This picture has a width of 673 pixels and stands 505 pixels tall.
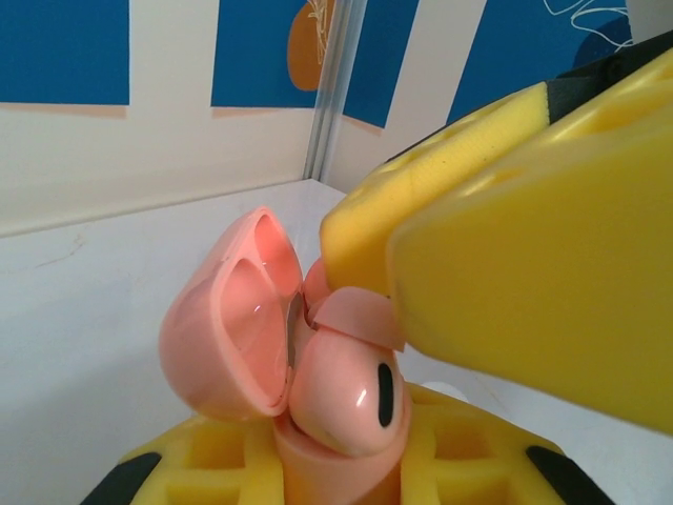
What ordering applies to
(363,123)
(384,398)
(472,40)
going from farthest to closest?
1. (363,123)
2. (472,40)
3. (384,398)

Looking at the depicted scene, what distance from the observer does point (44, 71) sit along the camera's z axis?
41.9 centimetres

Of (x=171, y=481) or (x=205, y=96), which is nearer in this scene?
(x=171, y=481)

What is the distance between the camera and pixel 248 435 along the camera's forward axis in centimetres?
7.1

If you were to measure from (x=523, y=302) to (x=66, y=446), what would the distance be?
29.8cm

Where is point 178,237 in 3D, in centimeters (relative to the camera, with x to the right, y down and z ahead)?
(-19.4, -1.8, 50.3)

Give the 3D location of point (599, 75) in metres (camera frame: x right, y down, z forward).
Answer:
(0.060, -0.040, 0.093)

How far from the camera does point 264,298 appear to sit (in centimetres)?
7.6

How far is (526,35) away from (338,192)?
391 millimetres

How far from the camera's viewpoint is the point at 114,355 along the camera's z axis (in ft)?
1.049

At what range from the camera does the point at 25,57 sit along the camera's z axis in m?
0.403

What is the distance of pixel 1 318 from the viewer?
327mm

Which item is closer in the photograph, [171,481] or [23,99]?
[171,481]

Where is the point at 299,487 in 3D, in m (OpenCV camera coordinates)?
(-0.006, 0.037, 0.065)

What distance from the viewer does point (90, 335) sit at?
332 mm

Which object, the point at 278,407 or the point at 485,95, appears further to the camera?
the point at 485,95

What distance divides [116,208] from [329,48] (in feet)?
1.548

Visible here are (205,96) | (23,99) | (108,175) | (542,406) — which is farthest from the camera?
(205,96)

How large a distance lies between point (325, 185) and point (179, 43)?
35.7 cm

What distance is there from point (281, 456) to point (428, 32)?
2.472ft

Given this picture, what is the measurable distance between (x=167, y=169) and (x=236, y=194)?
0.110 metres

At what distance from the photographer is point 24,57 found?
40.2cm

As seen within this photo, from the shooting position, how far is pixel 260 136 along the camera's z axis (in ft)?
2.331
